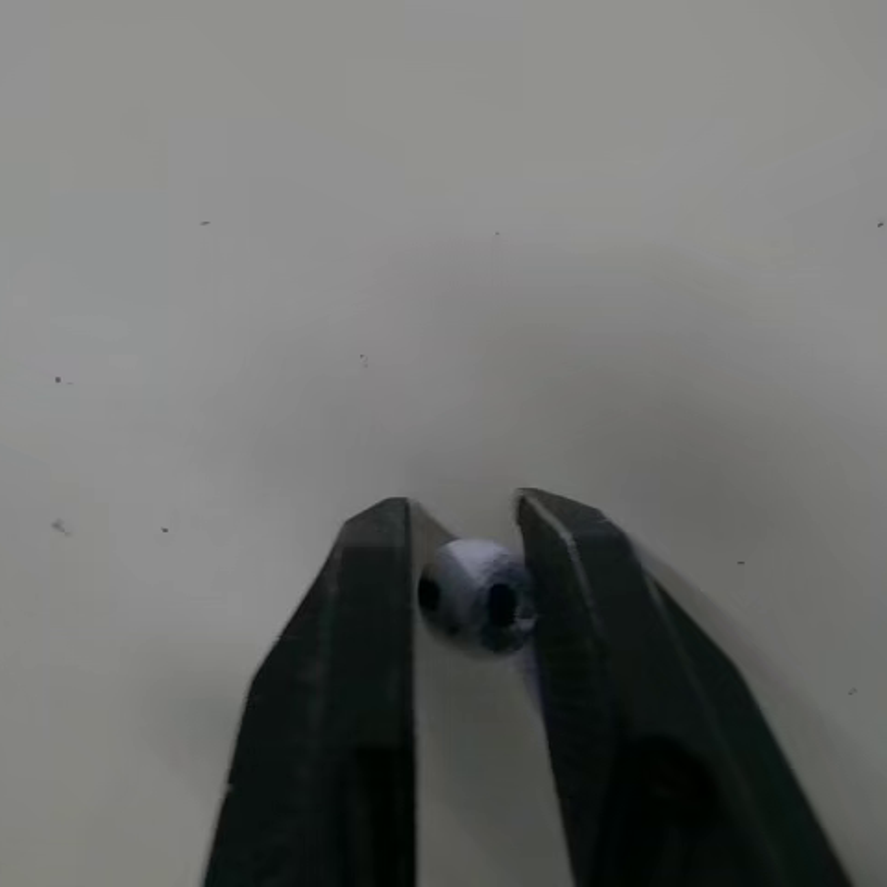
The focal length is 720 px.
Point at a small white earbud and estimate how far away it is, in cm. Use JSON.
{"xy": [477, 595], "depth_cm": 8.5}
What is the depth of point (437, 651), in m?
0.102
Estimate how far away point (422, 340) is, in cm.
11.1
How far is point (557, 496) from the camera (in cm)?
10.3
